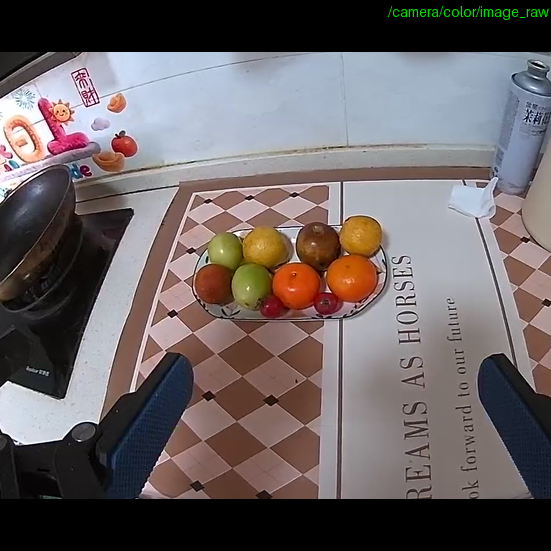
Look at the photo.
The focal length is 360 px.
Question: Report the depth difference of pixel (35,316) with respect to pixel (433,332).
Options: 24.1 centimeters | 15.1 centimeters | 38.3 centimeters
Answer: 15.1 centimeters

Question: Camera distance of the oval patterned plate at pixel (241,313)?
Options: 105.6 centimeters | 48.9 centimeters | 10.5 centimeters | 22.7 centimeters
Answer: 48.9 centimeters

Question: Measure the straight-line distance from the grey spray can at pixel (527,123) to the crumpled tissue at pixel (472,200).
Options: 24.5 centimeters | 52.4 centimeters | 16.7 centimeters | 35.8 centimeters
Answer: 16.7 centimeters

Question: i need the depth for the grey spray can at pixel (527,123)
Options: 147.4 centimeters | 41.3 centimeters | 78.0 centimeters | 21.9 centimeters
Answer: 41.3 centimeters

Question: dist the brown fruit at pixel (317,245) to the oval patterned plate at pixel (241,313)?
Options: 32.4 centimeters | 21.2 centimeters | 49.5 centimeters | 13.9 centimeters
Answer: 13.9 centimeters

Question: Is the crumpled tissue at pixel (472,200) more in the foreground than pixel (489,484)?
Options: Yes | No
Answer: No

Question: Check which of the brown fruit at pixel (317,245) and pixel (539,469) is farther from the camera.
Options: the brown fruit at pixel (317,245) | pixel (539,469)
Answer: the brown fruit at pixel (317,245)

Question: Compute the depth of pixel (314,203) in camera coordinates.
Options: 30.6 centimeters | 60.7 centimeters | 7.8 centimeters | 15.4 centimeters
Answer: 60.7 centimeters

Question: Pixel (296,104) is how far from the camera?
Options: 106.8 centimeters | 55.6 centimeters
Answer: 55.6 centimeters

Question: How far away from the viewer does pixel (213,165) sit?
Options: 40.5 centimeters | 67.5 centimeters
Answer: 67.5 centimeters

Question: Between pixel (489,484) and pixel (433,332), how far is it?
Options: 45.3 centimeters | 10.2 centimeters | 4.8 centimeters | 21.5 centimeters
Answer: 21.5 centimeters

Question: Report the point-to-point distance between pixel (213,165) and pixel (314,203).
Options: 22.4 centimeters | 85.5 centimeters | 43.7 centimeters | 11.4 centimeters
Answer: 22.4 centimeters

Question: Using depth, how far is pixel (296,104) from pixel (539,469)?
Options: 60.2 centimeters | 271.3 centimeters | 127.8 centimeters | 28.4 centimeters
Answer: 60.2 centimeters

